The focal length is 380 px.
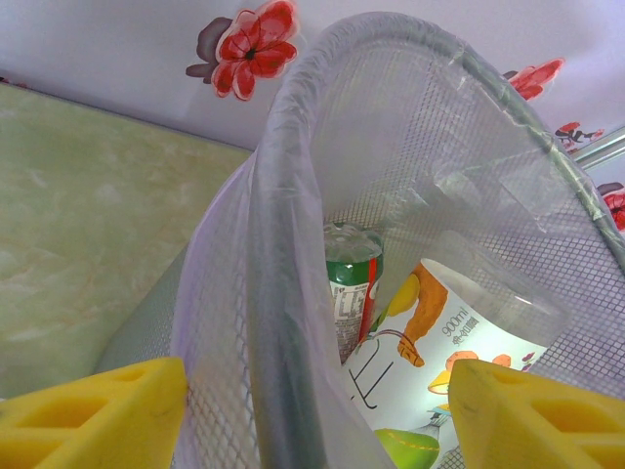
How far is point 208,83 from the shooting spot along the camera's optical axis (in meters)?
0.377

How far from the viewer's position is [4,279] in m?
0.263

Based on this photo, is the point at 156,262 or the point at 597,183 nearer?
the point at 156,262

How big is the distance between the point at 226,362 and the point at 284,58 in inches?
13.57

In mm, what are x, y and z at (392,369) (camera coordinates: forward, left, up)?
(211, -44, -75)

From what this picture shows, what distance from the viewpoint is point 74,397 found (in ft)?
0.226

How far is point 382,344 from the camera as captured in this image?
218 mm

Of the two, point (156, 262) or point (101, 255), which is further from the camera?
point (156, 262)

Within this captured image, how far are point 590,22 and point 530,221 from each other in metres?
0.314

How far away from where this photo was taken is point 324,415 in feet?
0.245

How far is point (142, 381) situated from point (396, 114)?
0.530ft

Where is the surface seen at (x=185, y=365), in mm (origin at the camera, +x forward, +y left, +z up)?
(94, 31, -32)

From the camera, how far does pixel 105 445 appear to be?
0.061 meters

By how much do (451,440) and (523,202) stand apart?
146 millimetres

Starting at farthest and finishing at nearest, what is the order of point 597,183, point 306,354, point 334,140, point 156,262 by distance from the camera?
point 597,183
point 156,262
point 334,140
point 306,354

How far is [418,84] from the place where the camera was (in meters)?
0.174

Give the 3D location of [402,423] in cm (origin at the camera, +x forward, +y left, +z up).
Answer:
(21.2, -5.0, -10.5)

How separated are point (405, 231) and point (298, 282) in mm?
190

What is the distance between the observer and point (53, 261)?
28.6 centimetres

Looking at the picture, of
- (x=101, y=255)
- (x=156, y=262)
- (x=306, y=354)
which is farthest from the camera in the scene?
(x=156, y=262)

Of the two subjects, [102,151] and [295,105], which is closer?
[295,105]

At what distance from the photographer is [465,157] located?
21.9cm

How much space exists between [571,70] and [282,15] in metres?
0.369
